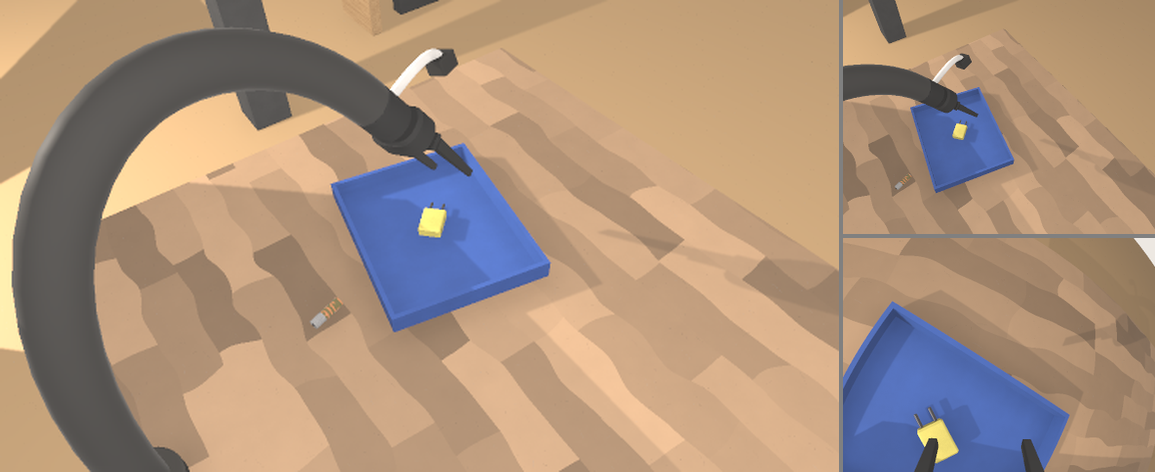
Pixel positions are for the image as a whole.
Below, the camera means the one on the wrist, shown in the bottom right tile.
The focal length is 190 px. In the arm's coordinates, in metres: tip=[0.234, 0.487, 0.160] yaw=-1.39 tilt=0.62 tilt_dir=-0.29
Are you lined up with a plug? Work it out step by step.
Plug: at (937, 432)
Where the gripper would land, going straight down: (953, 419)
Gap right in the image: about -0.022 m
Gap up in the image: about -0.013 m
Image right, in the arm's axes = (cos(yaw), sin(yaw)) = (cos(-1.39), sin(-1.39)) = (0.180, -0.984)
Image up, in the arm's axes = (-sin(yaw), cos(yaw)) = (0.984, 0.180)
Move = gap right * image right + gap up * image up = -0.022 * (0.180, -0.984) + (-0.013) * (0.984, 0.180) = (-0.017, 0.019) m
New position = tip + move = (0.234, 0.487) + (-0.017, 0.019) = (0.217, 0.506) m
Length of the move = sqrt((-0.017)^2 + 0.019^2) = 0.025 m
Lined up (within 0.02 m)? 0.025 >= 0.02, so no
